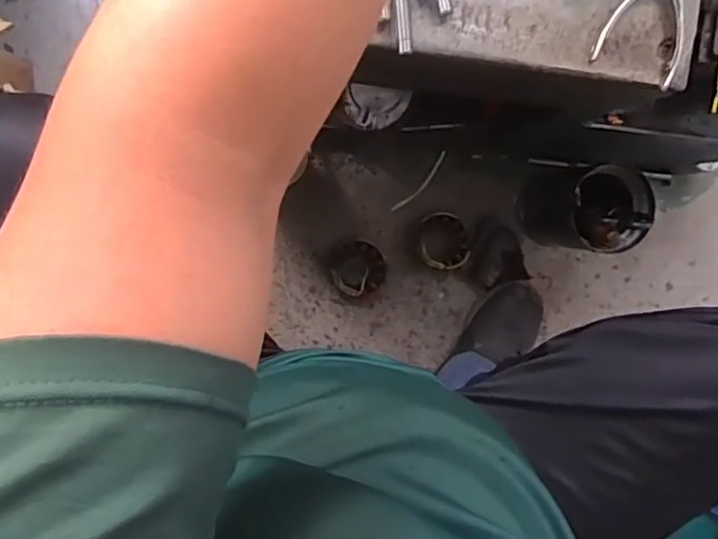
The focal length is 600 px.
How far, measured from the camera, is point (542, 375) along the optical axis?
530mm

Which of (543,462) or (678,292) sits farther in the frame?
(678,292)

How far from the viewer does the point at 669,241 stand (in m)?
0.978

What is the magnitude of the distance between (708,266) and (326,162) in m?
0.657

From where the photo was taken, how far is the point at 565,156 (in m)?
0.905

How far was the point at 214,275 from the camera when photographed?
18.6 cm

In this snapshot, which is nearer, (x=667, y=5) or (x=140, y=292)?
(x=140, y=292)

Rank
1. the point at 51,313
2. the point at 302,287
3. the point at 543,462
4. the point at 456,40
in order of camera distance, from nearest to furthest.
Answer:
the point at 51,313, the point at 456,40, the point at 543,462, the point at 302,287

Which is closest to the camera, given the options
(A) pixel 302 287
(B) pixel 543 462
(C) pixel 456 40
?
(C) pixel 456 40

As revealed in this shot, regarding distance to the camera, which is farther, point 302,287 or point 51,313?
point 302,287

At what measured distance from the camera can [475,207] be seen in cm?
92.4

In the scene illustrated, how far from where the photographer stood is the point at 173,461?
0.583ft

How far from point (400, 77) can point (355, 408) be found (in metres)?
0.550

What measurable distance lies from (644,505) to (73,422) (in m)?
0.490

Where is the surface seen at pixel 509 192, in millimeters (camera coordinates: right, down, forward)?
(233, -120, 924)

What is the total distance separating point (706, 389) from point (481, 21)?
330 millimetres

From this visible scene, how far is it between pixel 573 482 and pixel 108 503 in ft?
1.466

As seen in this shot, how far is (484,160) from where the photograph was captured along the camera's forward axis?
0.909m

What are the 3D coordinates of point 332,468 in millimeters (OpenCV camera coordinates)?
(-17, 124, 372)

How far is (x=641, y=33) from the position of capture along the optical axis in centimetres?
48.0

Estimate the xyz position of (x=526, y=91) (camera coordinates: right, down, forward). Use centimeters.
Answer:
(24.2, -25.8, 86.4)

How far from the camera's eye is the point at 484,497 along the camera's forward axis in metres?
0.410

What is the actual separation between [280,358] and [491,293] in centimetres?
48.5
